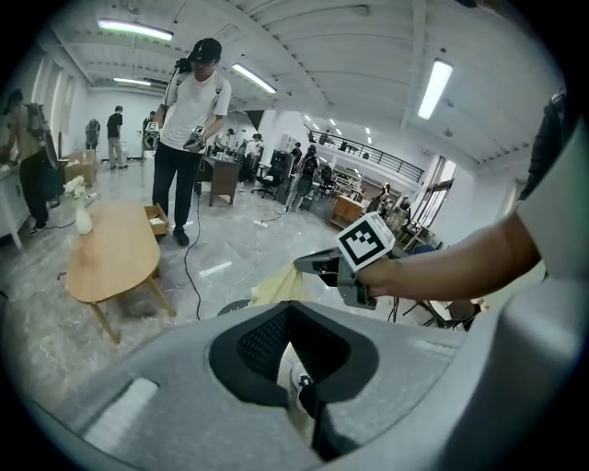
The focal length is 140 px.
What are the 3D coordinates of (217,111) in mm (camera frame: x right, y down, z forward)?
(-590, -976, 824)

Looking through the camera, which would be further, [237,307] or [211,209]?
[211,209]

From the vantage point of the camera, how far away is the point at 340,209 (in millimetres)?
3037

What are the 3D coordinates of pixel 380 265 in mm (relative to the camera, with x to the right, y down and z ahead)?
(149, 54, 207)

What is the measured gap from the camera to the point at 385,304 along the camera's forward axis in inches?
56.63

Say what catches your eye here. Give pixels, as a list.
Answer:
- cloth (274, 286)

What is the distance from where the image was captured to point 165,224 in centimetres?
78.3

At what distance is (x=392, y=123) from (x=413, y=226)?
97.63 inches

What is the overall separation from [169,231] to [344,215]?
3.14 metres

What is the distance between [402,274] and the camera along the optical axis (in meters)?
0.18

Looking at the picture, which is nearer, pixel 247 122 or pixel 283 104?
pixel 283 104

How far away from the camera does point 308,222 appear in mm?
2991

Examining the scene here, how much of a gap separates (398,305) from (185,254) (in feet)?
8.39

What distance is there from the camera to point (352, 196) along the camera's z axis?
4576mm

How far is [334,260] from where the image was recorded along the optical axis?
24.7 centimetres

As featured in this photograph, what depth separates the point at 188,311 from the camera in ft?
2.38

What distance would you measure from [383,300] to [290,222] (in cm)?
195.2

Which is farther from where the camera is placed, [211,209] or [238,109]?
[238,109]
